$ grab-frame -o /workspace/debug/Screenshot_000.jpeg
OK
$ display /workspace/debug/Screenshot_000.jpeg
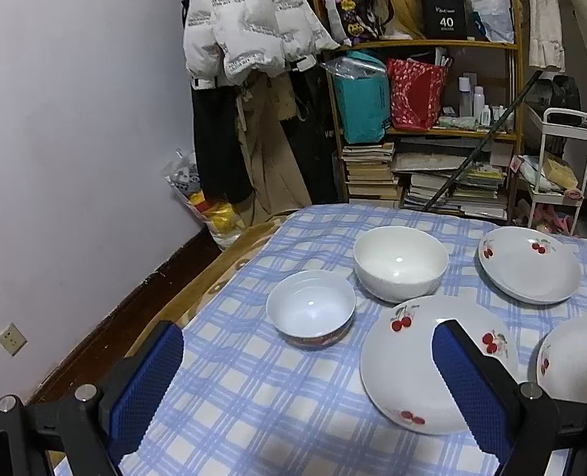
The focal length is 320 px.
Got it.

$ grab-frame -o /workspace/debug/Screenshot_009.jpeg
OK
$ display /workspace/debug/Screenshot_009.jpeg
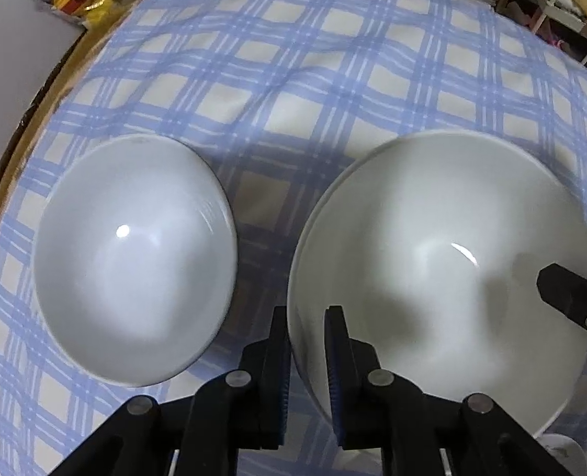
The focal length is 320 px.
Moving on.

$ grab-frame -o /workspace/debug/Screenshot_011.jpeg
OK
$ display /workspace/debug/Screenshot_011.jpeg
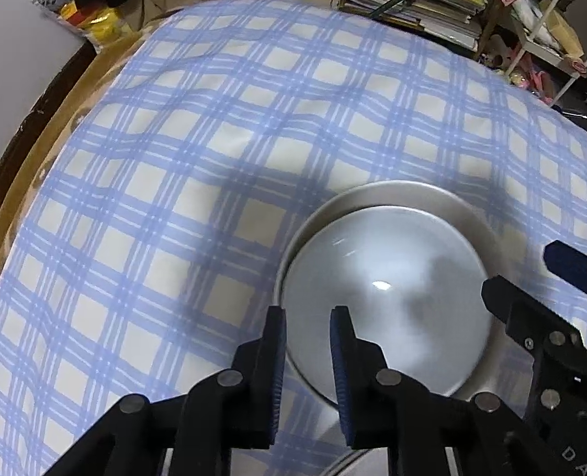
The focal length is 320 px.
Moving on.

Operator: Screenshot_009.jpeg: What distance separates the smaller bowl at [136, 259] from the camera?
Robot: 17.2 centimeters
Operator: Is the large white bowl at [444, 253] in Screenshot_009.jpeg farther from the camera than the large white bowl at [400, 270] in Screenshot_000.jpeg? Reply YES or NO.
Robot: NO
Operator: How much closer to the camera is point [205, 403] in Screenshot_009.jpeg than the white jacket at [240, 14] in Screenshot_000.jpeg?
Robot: 63.4 centimeters
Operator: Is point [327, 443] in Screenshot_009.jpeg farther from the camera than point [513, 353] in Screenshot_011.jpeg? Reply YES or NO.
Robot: NO
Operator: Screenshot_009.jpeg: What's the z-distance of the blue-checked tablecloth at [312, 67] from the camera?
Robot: 19.8 centimeters
